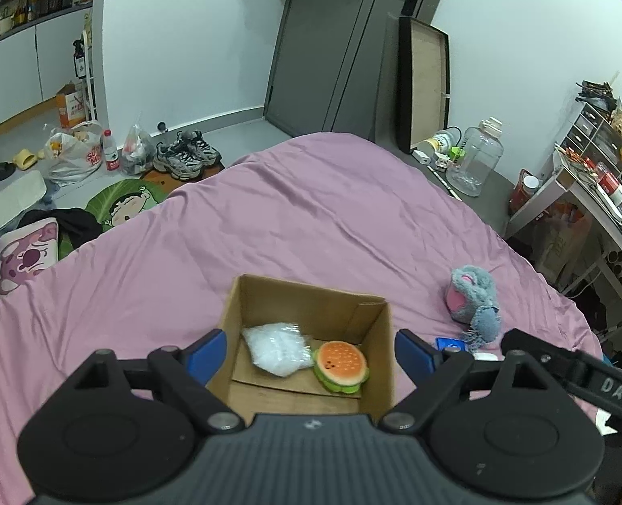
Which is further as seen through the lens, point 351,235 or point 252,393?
point 351,235

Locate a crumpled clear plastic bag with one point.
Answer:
(277,348)

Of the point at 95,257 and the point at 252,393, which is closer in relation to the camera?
the point at 252,393

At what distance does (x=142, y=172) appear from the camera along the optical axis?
111.9 cm

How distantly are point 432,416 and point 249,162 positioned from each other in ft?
1.79

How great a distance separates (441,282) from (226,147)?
1.26 m

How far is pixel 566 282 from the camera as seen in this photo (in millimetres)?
736

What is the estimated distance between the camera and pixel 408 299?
42.1 cm

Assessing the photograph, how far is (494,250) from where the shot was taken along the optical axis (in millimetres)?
532

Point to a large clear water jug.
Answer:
[475, 162]

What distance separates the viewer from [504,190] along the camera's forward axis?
837 mm

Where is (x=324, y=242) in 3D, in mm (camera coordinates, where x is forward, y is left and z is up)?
(461, -20, 15)

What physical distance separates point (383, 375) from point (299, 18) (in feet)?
5.23

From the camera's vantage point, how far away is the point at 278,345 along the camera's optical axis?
0.959ft

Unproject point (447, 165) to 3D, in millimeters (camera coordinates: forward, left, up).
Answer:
(769, -388, 252)

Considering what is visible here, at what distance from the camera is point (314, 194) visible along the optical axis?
52.5 cm

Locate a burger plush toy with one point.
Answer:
[342,366]

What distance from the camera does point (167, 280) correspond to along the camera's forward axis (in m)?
0.36

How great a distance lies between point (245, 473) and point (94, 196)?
4.344 ft

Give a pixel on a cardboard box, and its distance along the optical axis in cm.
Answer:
[378, 343], 28.5 cm

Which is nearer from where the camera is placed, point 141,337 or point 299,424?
point 299,424
